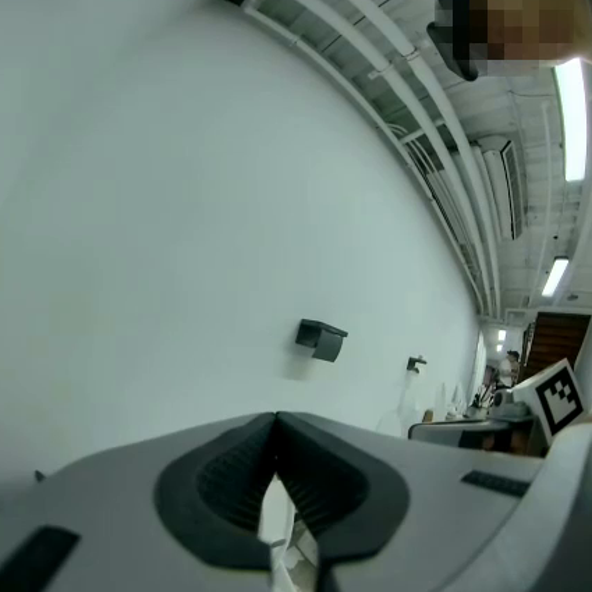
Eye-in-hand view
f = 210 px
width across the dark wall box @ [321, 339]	12.4 cm
